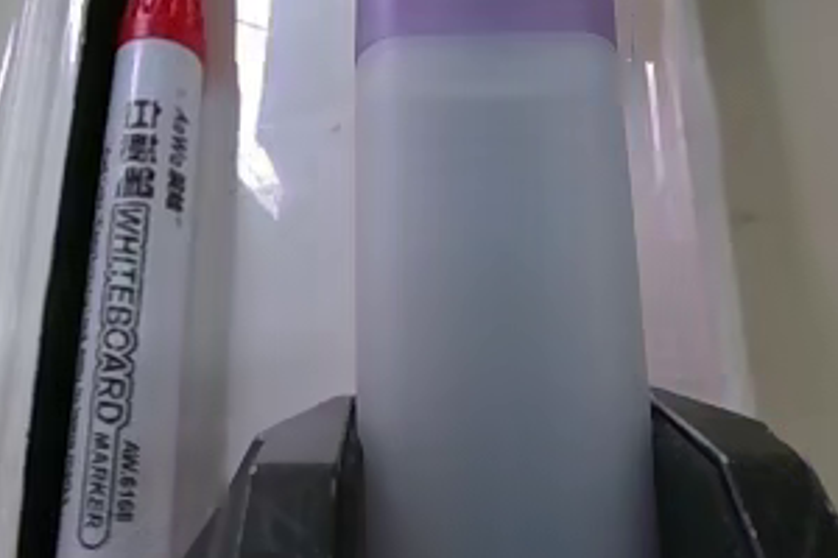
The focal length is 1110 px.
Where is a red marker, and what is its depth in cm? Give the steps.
Location: (113, 556)
Endpoints: (89, 309), (186, 319)
Apparent span = sqrt((186 - 89)^2 + (319 - 309)^2) = 98 px
True span: about 1.3 cm
Distance = focal length * true span / apparent span = 1110 * 1.3 / 98 = 14.7 cm
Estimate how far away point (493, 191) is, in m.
0.095
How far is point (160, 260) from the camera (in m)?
0.155
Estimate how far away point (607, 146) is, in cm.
9.7
